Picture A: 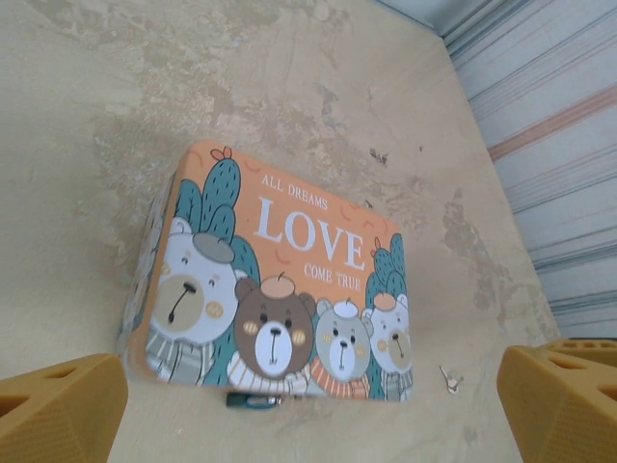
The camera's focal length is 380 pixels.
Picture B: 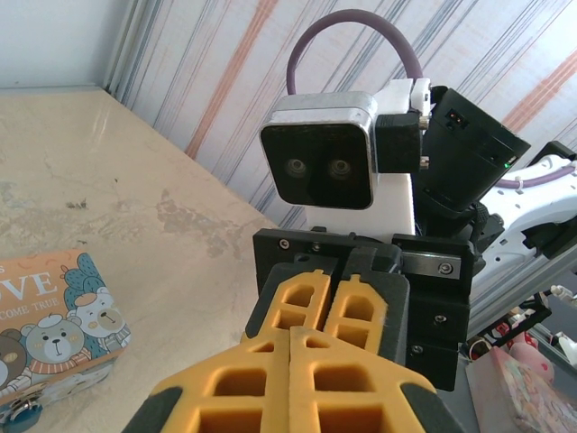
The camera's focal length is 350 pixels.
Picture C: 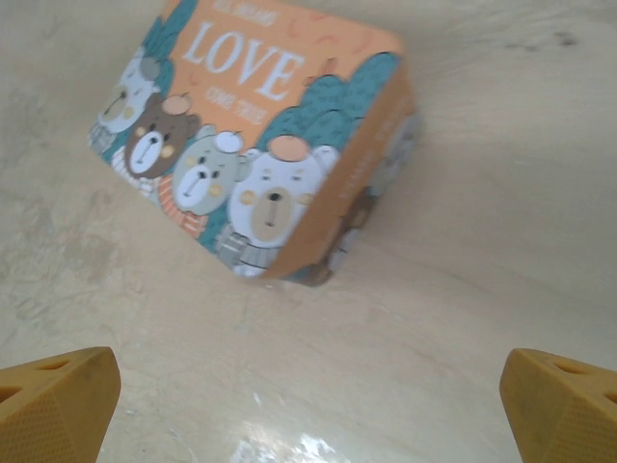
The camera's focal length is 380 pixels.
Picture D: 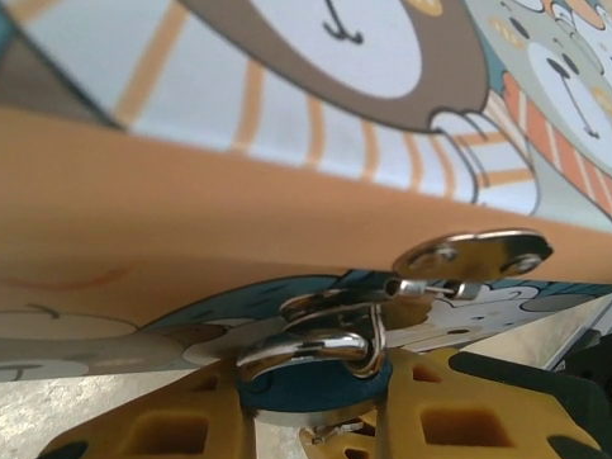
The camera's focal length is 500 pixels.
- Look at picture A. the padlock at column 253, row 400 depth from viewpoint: 220 mm.
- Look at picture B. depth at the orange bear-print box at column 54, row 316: 322 mm.
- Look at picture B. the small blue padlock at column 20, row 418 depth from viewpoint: 293 mm.
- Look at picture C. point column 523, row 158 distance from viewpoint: 198 mm.
